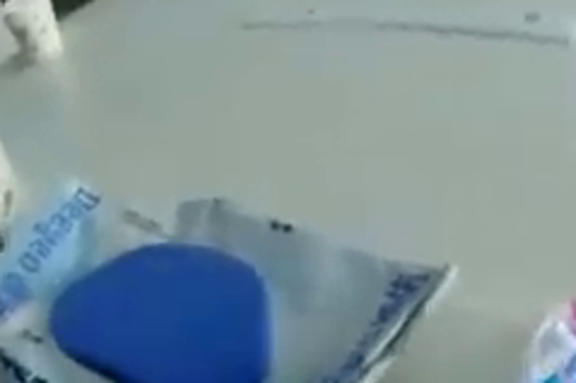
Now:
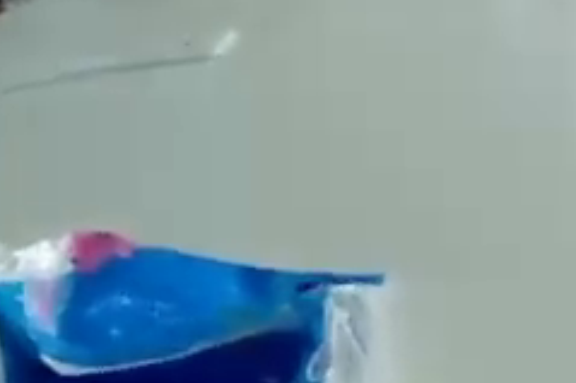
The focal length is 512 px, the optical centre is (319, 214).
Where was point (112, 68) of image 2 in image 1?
[443, 28]
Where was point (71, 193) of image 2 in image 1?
[482, 205]
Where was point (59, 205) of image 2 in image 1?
[471, 220]
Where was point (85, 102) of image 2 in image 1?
[431, 68]
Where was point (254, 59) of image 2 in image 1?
out of view
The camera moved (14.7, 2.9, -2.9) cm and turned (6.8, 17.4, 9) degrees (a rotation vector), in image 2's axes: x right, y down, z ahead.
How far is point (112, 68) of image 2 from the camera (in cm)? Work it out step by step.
In image 1: (443, 28)
Lens distortion: too large to triangulate
Estimated depth ≈ 42.3 cm
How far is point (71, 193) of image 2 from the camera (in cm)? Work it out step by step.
In image 1: (482, 205)
Lens distortion: too large to triangulate
Estimated depth ≈ 26.9 cm
